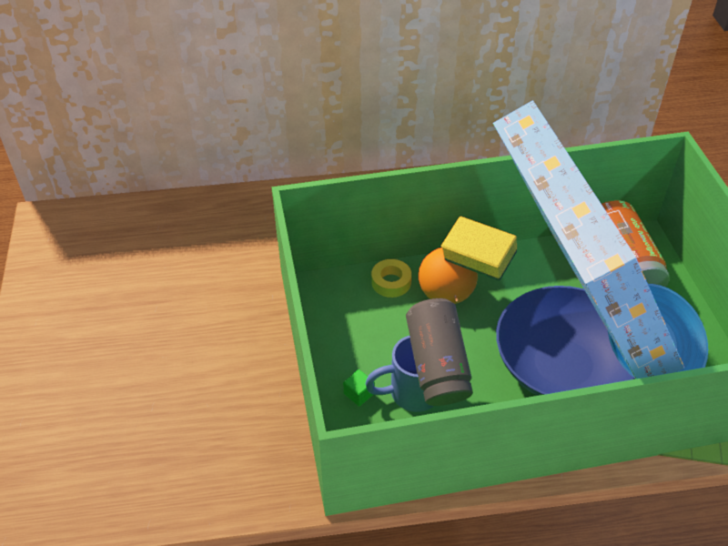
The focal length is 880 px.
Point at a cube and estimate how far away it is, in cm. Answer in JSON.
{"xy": [357, 388], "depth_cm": 112.8}
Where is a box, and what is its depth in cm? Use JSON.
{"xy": [591, 244], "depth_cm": 90.4}
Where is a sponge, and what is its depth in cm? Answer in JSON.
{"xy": [480, 248], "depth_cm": 116.5}
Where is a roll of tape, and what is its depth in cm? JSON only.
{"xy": [391, 269], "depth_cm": 129.2}
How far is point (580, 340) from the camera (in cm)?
120.9
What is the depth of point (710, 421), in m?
1.058
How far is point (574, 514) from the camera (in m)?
1.965
